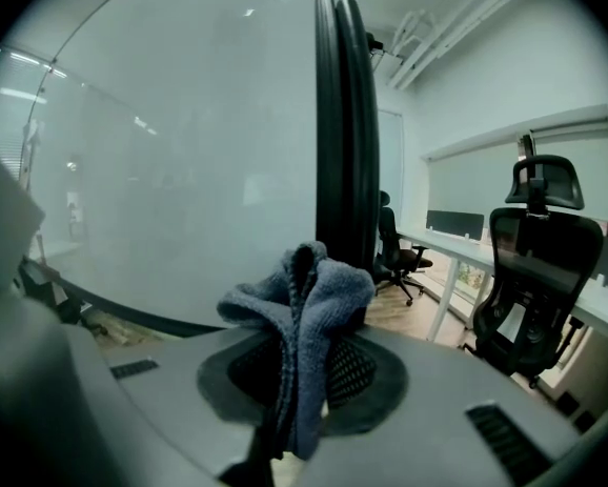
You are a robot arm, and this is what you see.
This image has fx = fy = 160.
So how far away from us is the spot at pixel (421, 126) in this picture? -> 1.60 m
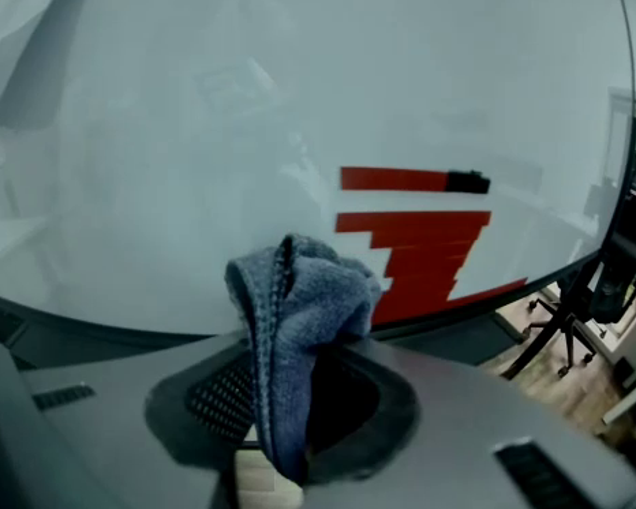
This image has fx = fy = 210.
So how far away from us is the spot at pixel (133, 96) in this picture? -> 0.06 m
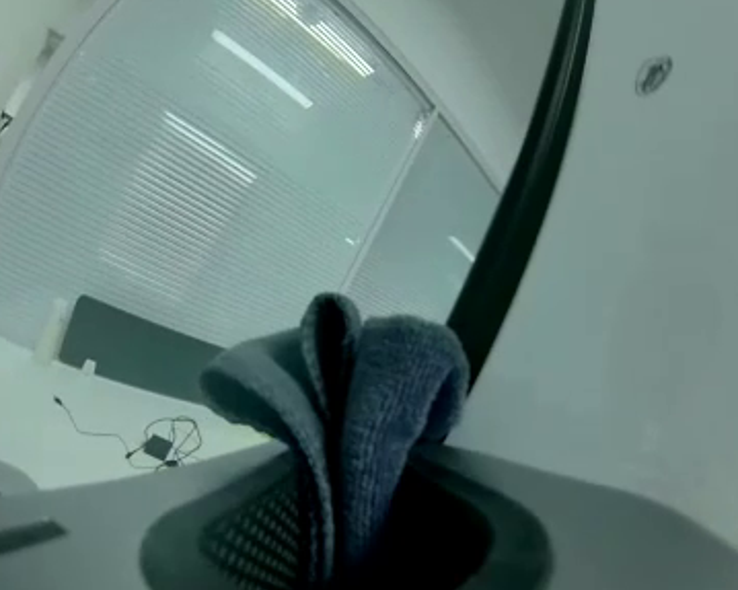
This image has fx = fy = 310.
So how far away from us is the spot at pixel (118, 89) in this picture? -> 0.67 m
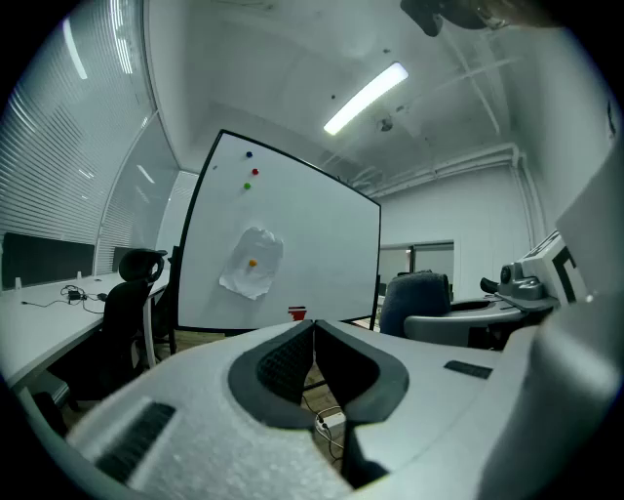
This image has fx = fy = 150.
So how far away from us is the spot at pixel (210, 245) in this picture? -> 0.51 m
